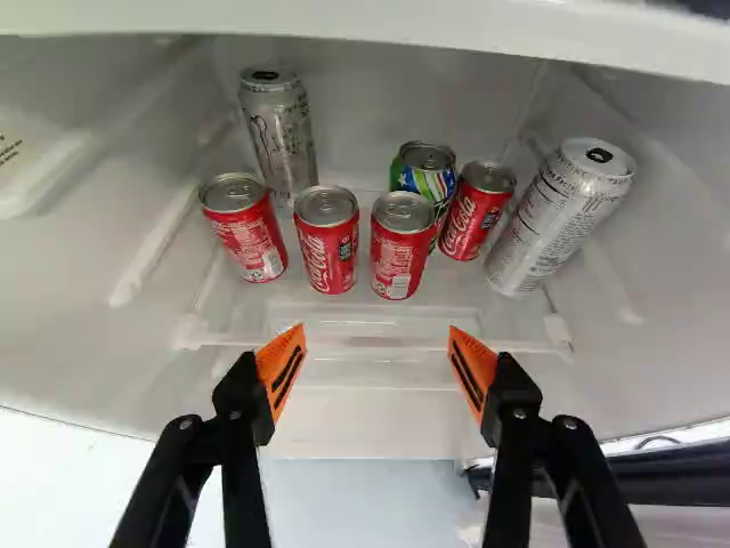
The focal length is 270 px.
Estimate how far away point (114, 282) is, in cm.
19.5
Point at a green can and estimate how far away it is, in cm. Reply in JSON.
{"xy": [424, 166], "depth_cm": 25.4}
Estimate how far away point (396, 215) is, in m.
0.23
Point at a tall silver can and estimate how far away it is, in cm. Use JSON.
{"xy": [582, 182], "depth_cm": 19.6}
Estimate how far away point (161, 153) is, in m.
0.23
